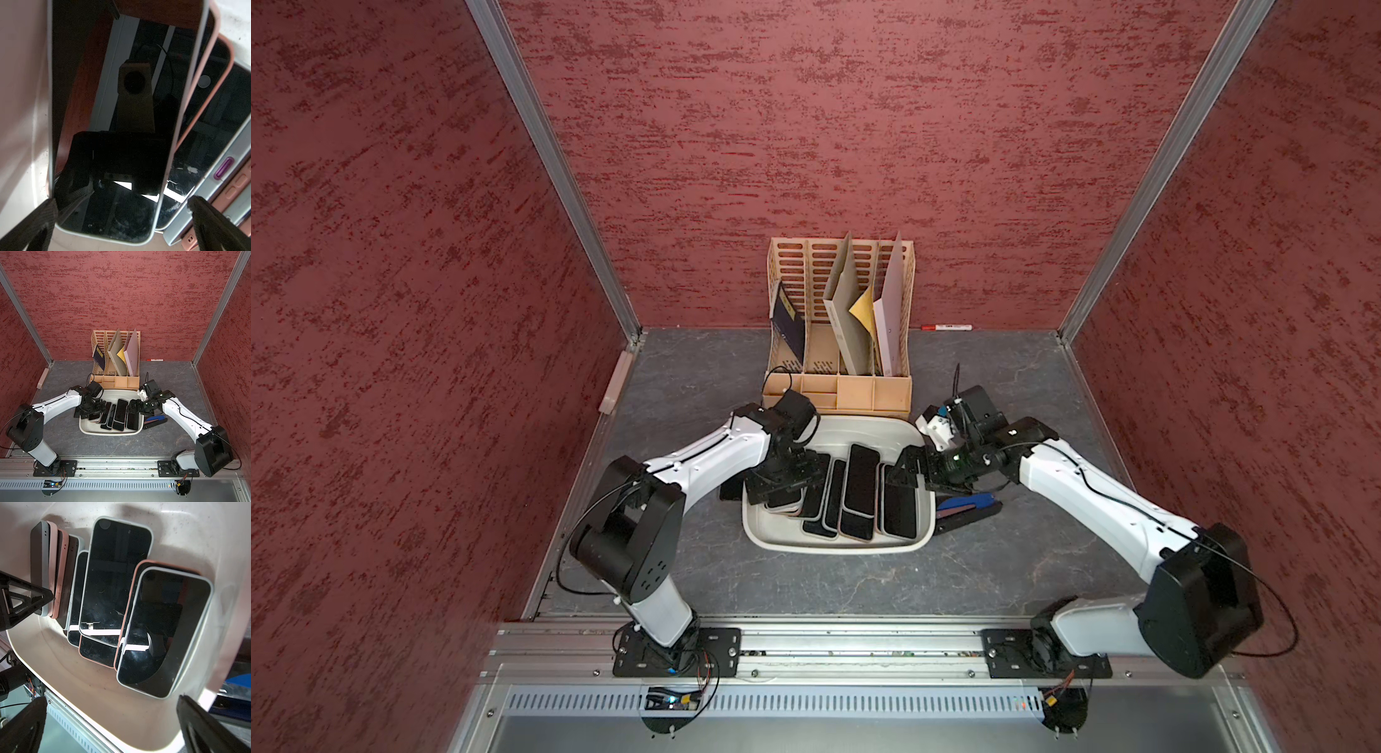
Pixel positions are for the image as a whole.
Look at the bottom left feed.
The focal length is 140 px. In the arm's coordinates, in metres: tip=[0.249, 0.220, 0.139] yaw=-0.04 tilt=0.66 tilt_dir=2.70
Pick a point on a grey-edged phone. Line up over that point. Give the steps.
Grey-edged phone: at (164, 629)
Going straight down, the gripper lands at: (157, 653)
Offset right in the picture ≈ 0.005 m
Offset up in the picture ≈ 0.029 m
Picture right, in the arm's axes = (cos(yaw), sin(yaw)) = (cos(-0.04), sin(-0.04)) = (0.999, -0.040)
Picture up, in the arm's axes = (-sin(yaw), cos(yaw)) = (0.040, 0.999)
Move = offset right × picture right + offset up × picture up = 0.005 × (0.999, -0.040) + 0.029 × (0.040, 0.999) = (0.006, 0.029) m
New position = tip + move = (0.249, 0.220) + (0.006, 0.029) = (0.255, 0.249) m
Length of the move = √(0.006² + 0.029²) = 0.030 m
Already lined up (within 0.02 m)? 0.030 ≥ 0.02, so no
